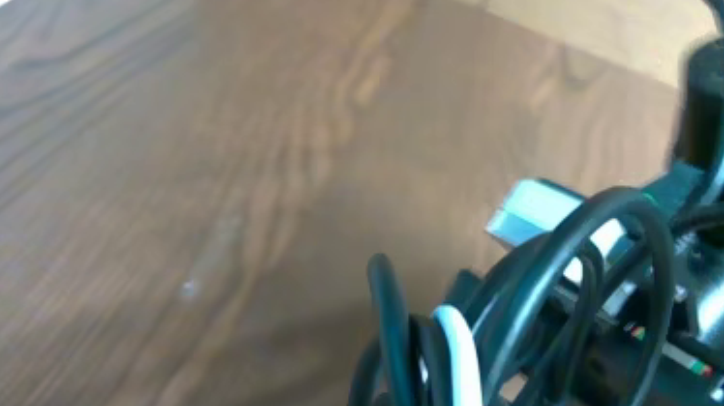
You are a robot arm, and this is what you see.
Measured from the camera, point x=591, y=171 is 64.8 cm away.
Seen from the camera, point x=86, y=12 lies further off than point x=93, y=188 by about 15.0 cm.
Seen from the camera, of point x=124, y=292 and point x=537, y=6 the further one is point x=537, y=6.
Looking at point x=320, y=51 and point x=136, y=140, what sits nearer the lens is point x=136, y=140.
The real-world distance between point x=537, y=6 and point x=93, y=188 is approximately 57.2 cm.
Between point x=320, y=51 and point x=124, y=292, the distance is 35.3 cm.
